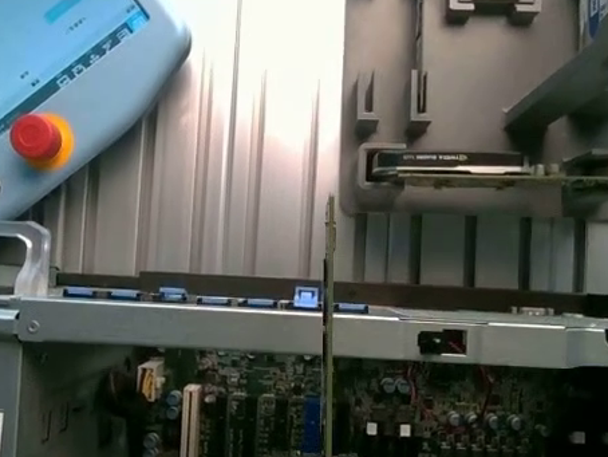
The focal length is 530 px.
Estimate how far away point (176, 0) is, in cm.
39.2
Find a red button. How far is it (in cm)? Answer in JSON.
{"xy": [34, 134], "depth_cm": 33.1}
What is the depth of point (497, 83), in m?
0.378
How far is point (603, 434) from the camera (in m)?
0.344
